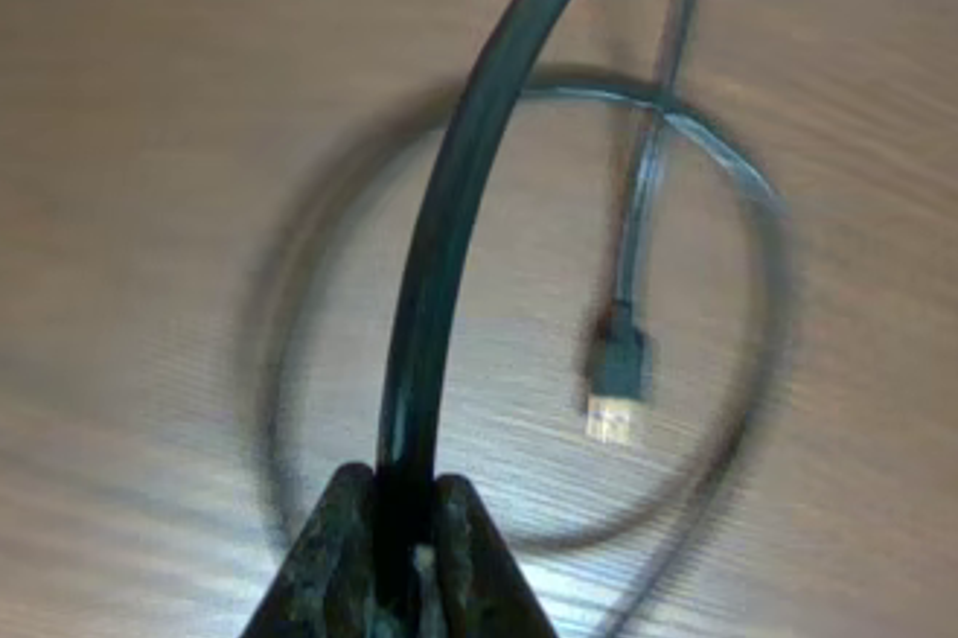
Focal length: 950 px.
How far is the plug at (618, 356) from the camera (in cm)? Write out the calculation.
Physical size ~ 4.1 cm
Edges: (614, 441), (621, 304)
Apparent size = sqrt((621 - 614)**2 + (441 - 304)**2) = 137 px
Depth = focal length * physical size / apparent size = 950 * 4.1 / 137 = 28.4 cm
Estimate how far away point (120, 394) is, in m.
0.242
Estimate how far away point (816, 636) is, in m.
0.308
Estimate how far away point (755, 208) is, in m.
0.278
